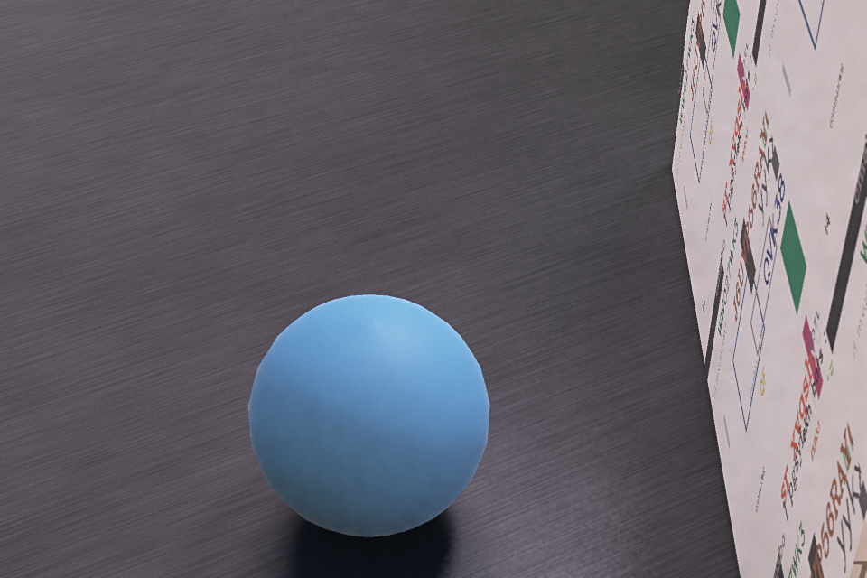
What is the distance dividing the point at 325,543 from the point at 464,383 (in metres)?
0.066

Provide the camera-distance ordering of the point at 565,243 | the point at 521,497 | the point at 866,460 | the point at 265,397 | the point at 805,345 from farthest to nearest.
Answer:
1. the point at 565,243
2. the point at 521,497
3. the point at 265,397
4. the point at 805,345
5. the point at 866,460

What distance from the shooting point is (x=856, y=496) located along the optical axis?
0.312 m

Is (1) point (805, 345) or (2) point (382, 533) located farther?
(2) point (382, 533)

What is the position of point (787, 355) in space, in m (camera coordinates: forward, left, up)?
(0.380, -0.085, -0.016)

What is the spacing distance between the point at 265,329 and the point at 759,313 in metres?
0.174

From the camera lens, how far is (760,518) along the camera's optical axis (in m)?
0.408

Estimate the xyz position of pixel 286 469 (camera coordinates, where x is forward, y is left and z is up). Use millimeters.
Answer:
(414, 39, -47)

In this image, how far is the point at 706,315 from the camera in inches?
19.80

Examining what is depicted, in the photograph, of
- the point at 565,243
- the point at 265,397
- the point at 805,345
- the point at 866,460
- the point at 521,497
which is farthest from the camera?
the point at 565,243

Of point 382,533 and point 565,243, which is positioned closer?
point 382,533

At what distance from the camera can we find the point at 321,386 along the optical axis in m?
0.407

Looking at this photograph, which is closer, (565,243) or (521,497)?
(521,497)

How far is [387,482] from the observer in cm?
40.8

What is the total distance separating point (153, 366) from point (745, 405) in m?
0.189

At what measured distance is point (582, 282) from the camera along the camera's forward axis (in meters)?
0.539

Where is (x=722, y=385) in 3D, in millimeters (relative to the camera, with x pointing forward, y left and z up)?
(470, -86, -29)

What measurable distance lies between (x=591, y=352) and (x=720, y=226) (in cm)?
6.1

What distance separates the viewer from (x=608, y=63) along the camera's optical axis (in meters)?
0.654

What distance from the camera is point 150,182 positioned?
0.584 m

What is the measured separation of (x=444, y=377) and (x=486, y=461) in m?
0.065

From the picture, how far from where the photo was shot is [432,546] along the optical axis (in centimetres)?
44.4

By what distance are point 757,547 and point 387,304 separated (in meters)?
0.117
